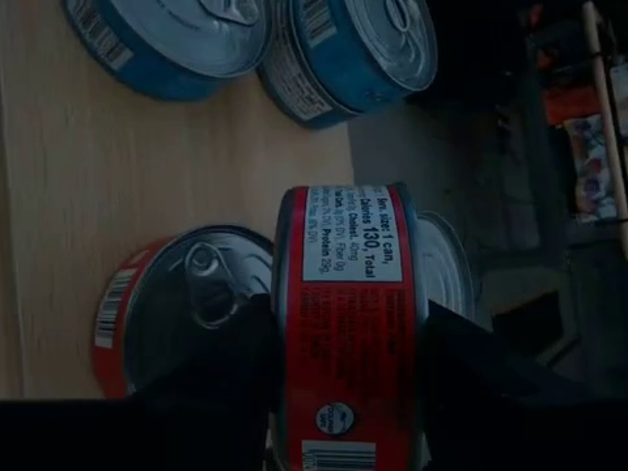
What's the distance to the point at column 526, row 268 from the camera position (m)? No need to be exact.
2.88
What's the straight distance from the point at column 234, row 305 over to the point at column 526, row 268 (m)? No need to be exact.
3.07
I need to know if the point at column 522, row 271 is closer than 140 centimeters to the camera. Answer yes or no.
No
